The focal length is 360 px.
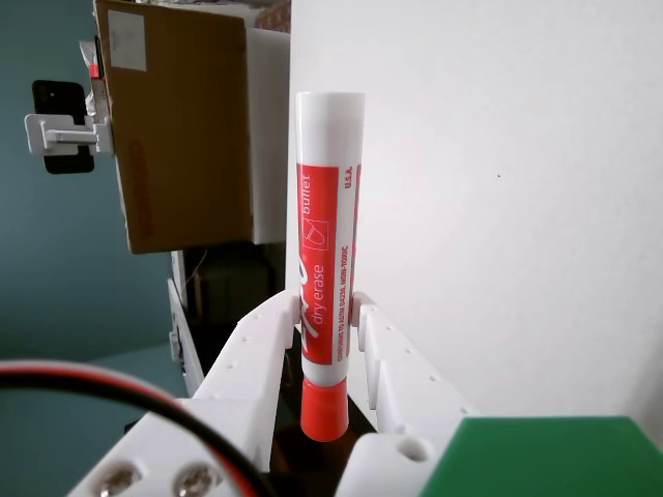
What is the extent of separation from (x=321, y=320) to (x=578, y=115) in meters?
0.153

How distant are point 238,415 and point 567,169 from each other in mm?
184

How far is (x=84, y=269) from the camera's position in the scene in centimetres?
317.0

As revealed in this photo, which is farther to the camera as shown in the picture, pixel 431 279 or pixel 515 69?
pixel 431 279

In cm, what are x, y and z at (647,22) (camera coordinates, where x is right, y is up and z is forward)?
(12.8, 9.3, 13.8)

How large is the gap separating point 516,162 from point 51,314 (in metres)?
3.963

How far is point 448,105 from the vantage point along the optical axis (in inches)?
9.30

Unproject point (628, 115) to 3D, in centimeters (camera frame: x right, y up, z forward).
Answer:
(12.6, 5.8, 15.0)

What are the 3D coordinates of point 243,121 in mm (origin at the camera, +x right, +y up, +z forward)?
(-170, 263, 716)

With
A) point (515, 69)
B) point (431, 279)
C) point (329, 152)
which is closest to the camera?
point (329, 152)

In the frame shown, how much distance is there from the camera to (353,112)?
0.366 feet

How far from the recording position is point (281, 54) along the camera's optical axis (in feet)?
2.189

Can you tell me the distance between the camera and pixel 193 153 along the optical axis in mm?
700

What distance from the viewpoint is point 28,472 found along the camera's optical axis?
2473 mm

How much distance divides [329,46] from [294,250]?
0.862 feet

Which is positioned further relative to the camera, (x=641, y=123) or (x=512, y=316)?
(x=512, y=316)

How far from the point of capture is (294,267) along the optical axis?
52.7cm

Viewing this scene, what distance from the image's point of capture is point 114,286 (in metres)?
3.348

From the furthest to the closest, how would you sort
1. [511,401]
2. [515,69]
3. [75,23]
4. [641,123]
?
[75,23], [511,401], [515,69], [641,123]

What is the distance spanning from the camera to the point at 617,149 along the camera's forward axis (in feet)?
0.510

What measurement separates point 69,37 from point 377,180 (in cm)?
338.0

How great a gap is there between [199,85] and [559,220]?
66.4 centimetres

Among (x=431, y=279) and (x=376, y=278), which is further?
(x=376, y=278)
